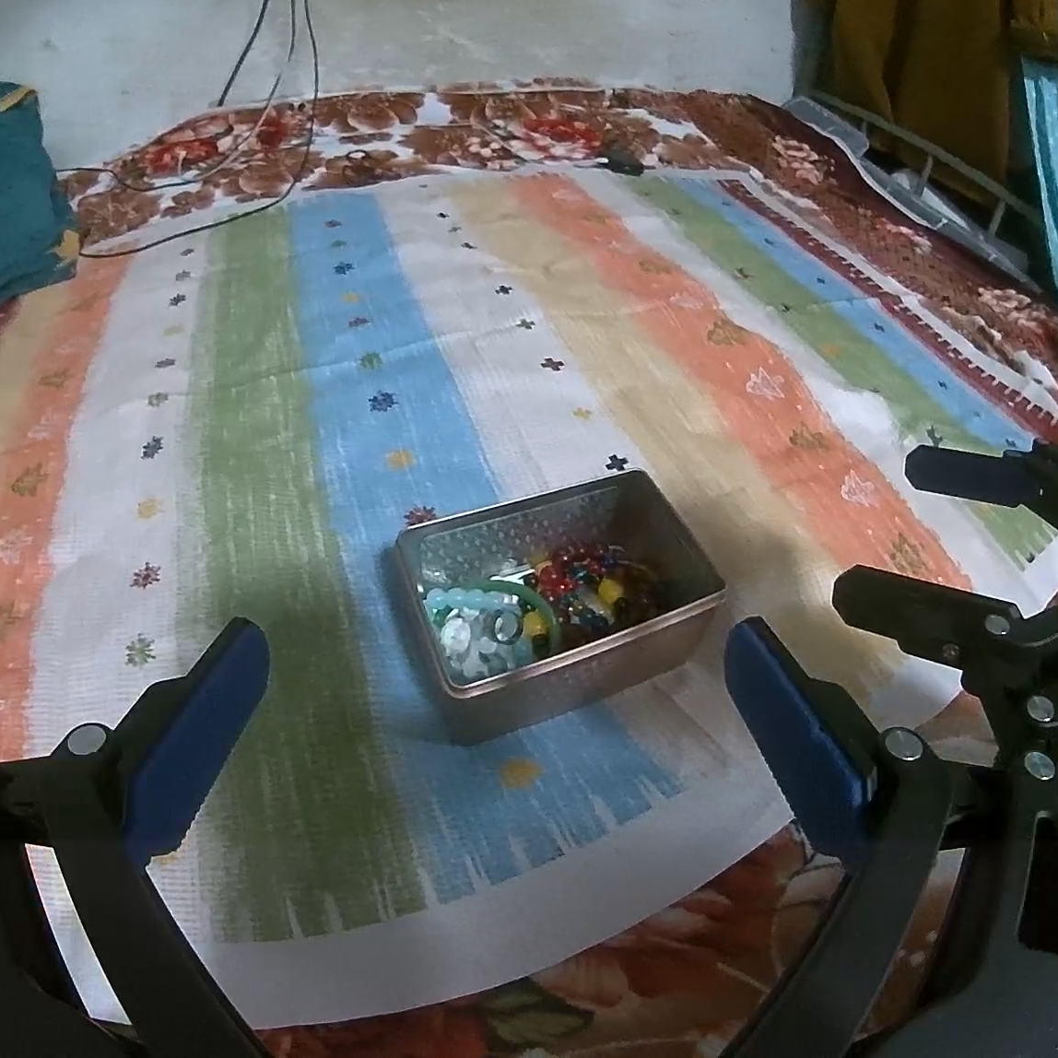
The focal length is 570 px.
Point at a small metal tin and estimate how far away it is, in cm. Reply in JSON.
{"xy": [621, 511], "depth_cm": 32.4}
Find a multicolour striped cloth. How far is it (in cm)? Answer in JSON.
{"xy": [201, 431], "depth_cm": 39.7}
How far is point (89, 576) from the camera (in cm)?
30.1
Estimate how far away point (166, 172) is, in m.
0.751
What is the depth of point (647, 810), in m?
0.208
